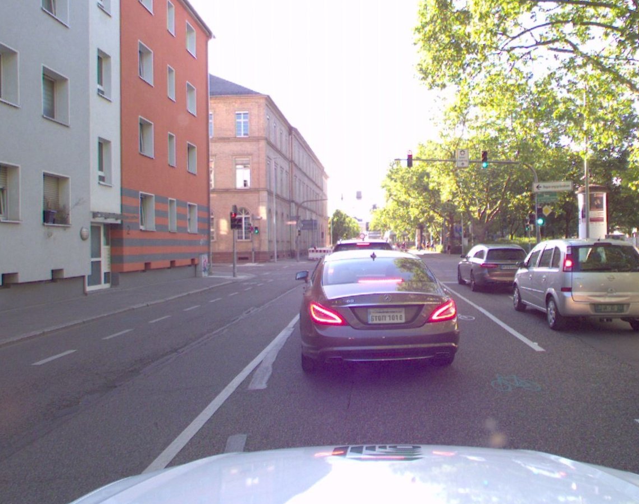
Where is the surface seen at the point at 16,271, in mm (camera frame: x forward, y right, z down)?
(13649, -7095, 447)

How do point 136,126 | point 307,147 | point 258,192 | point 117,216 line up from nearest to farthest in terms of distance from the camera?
point 117,216 → point 136,126 → point 258,192 → point 307,147

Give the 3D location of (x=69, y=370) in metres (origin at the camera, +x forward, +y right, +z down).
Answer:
(7.41, -3.19, 1.50)

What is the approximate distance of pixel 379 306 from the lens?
586cm

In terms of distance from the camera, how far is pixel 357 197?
157 ft

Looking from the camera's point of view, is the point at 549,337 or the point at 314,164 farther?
the point at 314,164

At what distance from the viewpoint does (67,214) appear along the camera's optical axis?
51.7ft

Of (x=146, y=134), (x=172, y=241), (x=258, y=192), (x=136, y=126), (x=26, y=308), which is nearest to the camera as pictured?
(x=26, y=308)

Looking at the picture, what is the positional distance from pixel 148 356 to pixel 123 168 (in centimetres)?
1251

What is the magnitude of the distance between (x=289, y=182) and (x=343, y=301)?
51.9 metres

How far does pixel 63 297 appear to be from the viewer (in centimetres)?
1587

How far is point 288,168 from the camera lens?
185 feet

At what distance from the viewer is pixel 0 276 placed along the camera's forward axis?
42.9 feet

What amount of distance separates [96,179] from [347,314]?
14.0m

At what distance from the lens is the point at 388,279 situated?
625 centimetres

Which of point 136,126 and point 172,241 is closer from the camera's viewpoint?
point 136,126

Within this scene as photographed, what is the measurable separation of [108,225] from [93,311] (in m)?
6.11

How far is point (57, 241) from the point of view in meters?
15.3

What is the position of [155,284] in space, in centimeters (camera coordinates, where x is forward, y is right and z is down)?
(2181, -625, 119)

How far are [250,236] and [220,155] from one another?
7.01 meters

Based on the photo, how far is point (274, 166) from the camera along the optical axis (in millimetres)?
45381

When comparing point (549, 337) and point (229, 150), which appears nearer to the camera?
point (549, 337)

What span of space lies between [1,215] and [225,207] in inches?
1260
